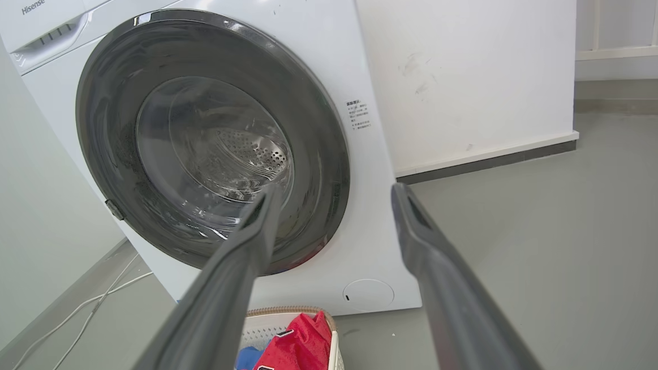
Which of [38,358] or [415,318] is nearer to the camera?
[415,318]

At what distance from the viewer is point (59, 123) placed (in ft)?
1.67

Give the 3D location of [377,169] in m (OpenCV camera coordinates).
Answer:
(0.081, -0.027, 0.479)

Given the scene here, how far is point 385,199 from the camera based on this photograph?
50.8 cm

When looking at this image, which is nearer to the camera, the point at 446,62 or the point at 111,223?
the point at 446,62

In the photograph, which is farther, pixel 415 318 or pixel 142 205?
pixel 415 318

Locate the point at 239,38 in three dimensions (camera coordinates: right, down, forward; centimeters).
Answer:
(-12.0, -19.4, 36.5)

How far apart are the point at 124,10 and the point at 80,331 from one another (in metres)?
1.14

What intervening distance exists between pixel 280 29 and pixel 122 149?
1.202 ft

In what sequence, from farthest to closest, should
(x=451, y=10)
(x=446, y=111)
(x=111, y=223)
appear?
(x=111, y=223) → (x=446, y=111) → (x=451, y=10)

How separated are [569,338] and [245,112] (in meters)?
0.74

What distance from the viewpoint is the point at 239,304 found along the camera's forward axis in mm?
77

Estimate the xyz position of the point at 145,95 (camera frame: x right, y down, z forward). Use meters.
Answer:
(-0.310, -0.151, 0.464)

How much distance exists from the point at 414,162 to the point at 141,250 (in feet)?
3.08

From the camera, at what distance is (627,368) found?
448 millimetres

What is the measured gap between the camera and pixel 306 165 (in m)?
0.46

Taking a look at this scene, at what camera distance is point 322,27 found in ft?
1.25

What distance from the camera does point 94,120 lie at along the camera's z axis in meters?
0.47

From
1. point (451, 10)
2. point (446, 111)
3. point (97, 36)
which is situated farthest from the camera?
point (446, 111)

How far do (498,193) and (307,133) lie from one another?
0.80 meters

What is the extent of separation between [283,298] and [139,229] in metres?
0.35

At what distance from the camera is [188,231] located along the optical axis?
58.0 centimetres

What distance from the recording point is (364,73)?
0.41 m
